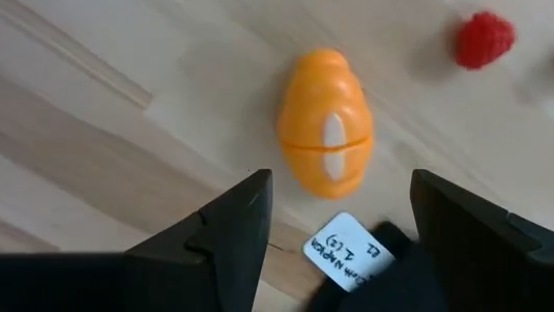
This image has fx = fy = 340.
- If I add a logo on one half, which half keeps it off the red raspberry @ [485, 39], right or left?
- Left
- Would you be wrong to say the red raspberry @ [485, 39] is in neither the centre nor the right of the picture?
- Yes
